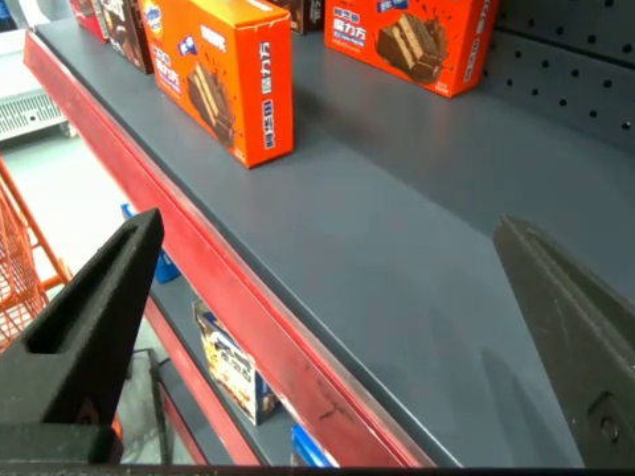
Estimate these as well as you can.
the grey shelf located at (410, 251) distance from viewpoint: 277 millimeters
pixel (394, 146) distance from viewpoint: 361 millimeters
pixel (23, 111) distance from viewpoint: 1651 millimeters
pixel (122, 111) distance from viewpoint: 393 millimeters
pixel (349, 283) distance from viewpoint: 258 millimeters
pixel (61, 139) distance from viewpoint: 1756 millimeters
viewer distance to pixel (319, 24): 548 millimeters
